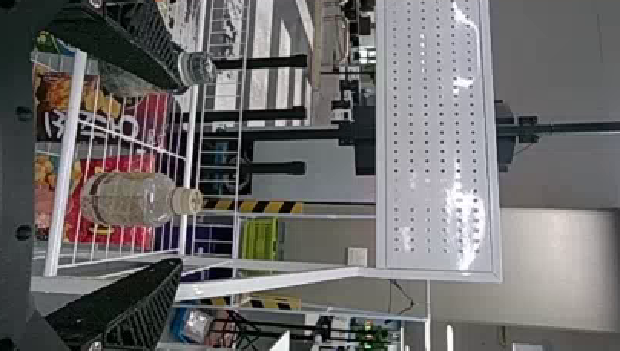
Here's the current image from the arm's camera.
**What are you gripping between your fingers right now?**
Nothing, the fingers are open.

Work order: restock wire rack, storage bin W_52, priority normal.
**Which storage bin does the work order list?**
The work order lists storage bin W_52.

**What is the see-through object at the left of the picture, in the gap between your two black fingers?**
It is a clear plastic bottle.

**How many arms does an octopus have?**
An octopus has eight arms.

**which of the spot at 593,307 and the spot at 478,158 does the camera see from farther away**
spot at 593,307

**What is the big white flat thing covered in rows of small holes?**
It is a perforated white panel, like a metal shelf or pegboard.

